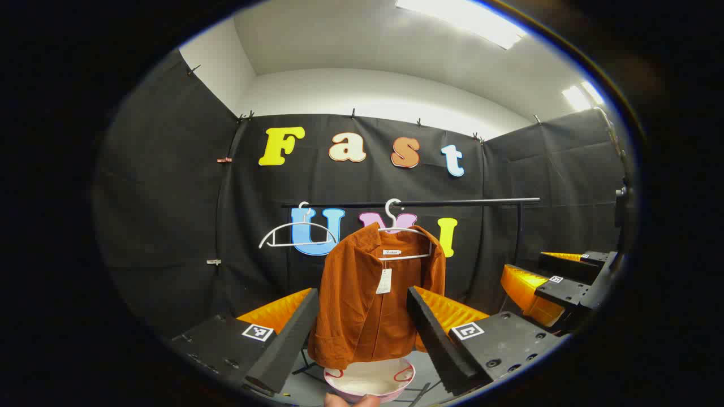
Which of these two is further from the camera: the black horizontal rail at (452, 202), point (265, 238)? Reply in plain English.
Seen from the camera, of the black horizontal rail at (452, 202) and point (265, 238) the further one is point (265, 238).
What's the camera depth reading for point (381, 211)? Reply in plain English.
Point (381, 211) is at a depth of 105.0 cm.
Depth of point (472, 147) from the viewer? Reply in plain English.
The estimated depth of point (472, 147) from the camera is 122.9 cm.
Identify the one closer to the camera: point (375, 244) or point (502, 124). Reply in plain English.
Between point (375, 244) and point (502, 124), the lens is nearest to point (375, 244).
From the viewpoint of this shot, is point (383, 122) under 300 cm away?
Yes.
Estimate the distance that separates the black horizontal rail at (452, 202) and point (375, 244). Reply in plain English.
A string stretched from the black horizontal rail at (452, 202) to point (375, 244) would measure 24.5 cm.
